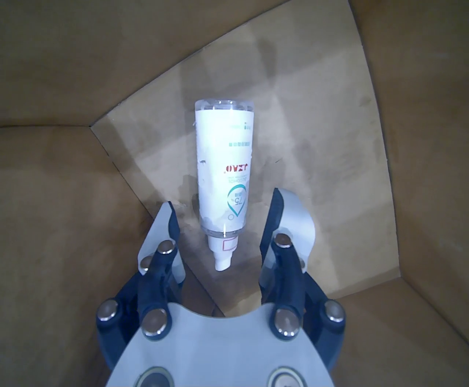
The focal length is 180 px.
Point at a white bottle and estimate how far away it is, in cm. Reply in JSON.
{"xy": [224, 122], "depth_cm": 9.9}
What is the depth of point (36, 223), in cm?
8.6
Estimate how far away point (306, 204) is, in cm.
16.3
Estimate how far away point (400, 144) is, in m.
0.115
